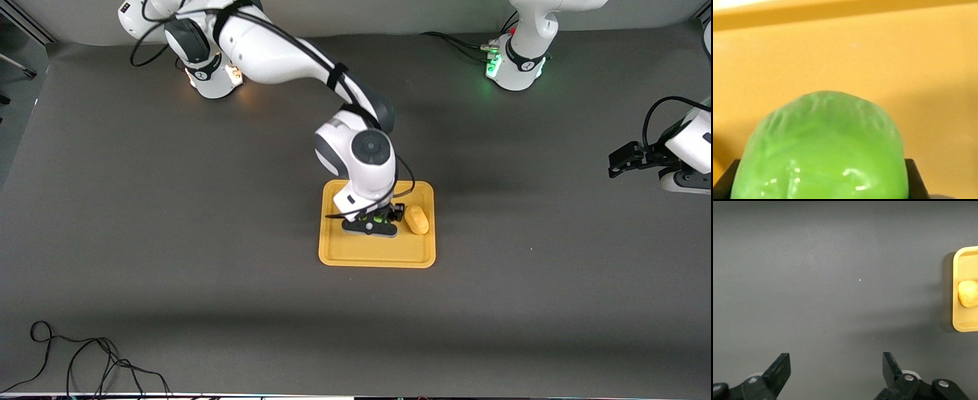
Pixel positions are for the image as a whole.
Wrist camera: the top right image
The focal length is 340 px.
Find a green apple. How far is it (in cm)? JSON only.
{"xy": [820, 185], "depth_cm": 11.6}
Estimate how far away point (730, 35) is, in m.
0.269
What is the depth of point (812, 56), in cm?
26.7
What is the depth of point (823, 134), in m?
0.126
